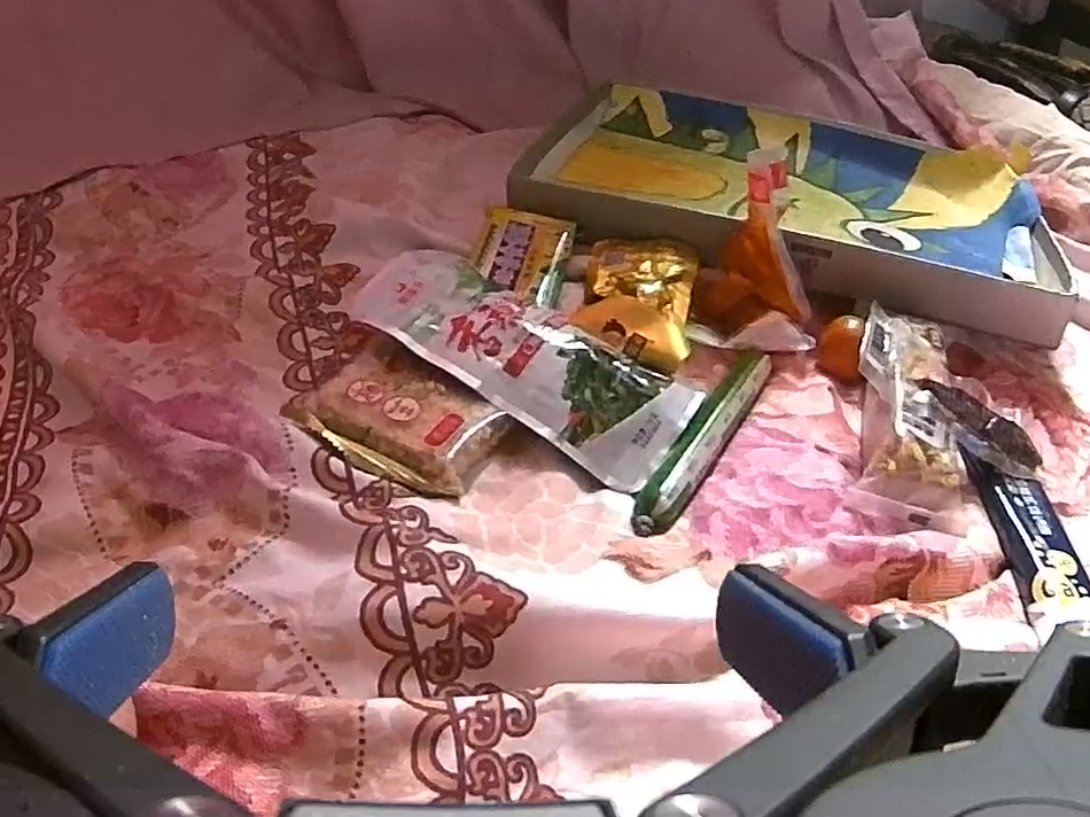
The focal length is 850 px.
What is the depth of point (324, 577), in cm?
27.6
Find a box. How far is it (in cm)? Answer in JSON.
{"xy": [934, 234], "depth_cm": 53.2}
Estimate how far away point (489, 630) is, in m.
0.260
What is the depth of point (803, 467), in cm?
35.1
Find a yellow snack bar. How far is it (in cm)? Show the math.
Location: (520, 255)
Endpoints: (477, 242), (564, 268)
Apparent span = √((564 − 477)² + (268 − 242)²) = 91 px
Actual span ≈ 5.0 cm
Depth = focal length × actual span / apparent span = 850 × 5.0 / 91 = 46.7 cm
